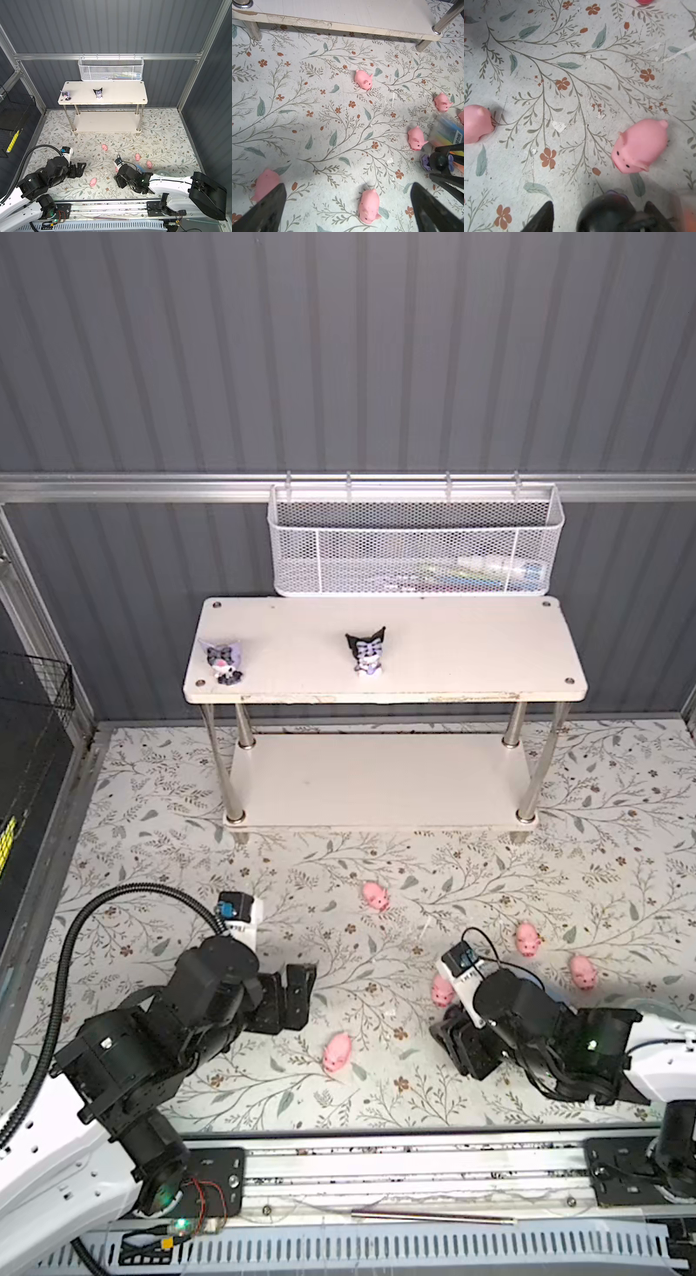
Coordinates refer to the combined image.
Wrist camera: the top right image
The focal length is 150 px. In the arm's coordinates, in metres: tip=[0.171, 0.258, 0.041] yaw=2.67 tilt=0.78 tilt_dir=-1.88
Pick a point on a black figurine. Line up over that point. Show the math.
Black figurine: at (607, 224)
Going straight down, the gripper lands at: (597, 209)
Offset right in the picture ≈ 0.009 m
Offset up in the picture ≈ -0.004 m
Picture right, in the arm's axes = (cos(yaw), sin(yaw)) = (cos(2.67), sin(2.67)) = (-0.891, 0.454)
Picture up, in the arm's axes = (-sin(yaw), cos(yaw)) = (-0.454, -0.891)
Move = offset right × picture right + offset up × picture up = 0.009 × (-0.891, 0.454) + (-0.004) × (-0.454, -0.891) = (-0.006, 0.008) m
Target = tip + move = (0.171, 0.258) + (-0.006, 0.008) = (0.165, 0.266) m
Distance to move = √((-0.006)² + 0.008²) = 0.010 m
Lined up already (within 0.02 m)? 0.010 < 0.02, so yes
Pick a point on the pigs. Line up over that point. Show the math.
Pigs: at (640, 145)
Going straight down, the gripper lands at: (597, 209)
Offset right in the picture ≈ 0.031 m
Offset up in the picture ≈ 0.038 m
Picture right, in the arm's axes = (cos(yaw), sin(yaw)) = (cos(2.67), sin(2.67)) = (-0.891, 0.454)
Picture up, in the arm's axes = (-sin(yaw), cos(yaw)) = (-0.454, -0.891)
Move = offset right × picture right + offset up × picture up = 0.031 × (-0.891, 0.454) + 0.038 × (-0.454, -0.891) = (-0.045, -0.020) m
Target = tip + move = (0.171, 0.258) + (-0.045, -0.020) = (0.126, 0.238) m
Distance to move = √((-0.045)² + (-0.020)²) = 0.049 m
Lined up already (within 0.02 m)? 0.049 ≥ 0.02, so no
